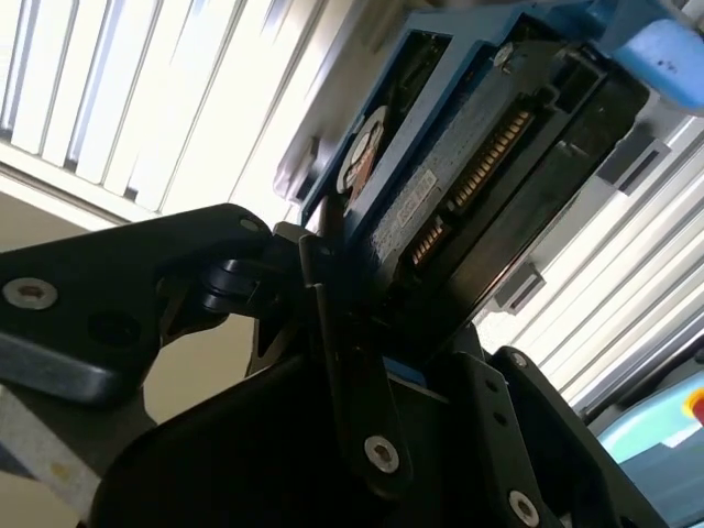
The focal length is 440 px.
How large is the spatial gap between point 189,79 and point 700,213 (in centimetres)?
36.2

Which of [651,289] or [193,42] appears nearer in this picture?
[193,42]

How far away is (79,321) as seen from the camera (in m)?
0.067

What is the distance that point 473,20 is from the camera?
124 mm

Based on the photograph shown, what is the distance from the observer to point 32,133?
0.277 m

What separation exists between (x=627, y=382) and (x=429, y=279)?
0.387 metres

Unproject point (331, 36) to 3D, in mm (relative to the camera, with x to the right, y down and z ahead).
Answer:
(-11, -130, 250)

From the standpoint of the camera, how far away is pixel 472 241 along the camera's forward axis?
0.102 metres

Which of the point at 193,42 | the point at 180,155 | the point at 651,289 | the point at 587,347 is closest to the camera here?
the point at 193,42

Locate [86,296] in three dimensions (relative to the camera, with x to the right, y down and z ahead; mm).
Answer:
(-43, 6, 71)

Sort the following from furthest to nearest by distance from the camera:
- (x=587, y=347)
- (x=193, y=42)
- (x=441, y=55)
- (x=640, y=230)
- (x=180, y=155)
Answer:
(x=587, y=347), (x=640, y=230), (x=180, y=155), (x=193, y=42), (x=441, y=55)

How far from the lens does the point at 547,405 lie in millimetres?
106

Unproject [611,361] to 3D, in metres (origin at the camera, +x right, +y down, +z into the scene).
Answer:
(0.232, 0.089, 0.384)

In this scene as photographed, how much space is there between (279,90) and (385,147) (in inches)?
5.34

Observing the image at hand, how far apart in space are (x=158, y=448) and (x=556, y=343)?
1.228 ft

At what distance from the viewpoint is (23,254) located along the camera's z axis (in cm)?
7.2

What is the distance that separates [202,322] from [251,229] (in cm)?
2.6

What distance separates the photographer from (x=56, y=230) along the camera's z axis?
1.022 feet

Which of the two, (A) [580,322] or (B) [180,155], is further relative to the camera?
(A) [580,322]

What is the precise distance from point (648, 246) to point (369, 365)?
33.0cm

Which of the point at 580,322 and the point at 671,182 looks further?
the point at 580,322

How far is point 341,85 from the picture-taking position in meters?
0.258

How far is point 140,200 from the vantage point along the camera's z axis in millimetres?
300
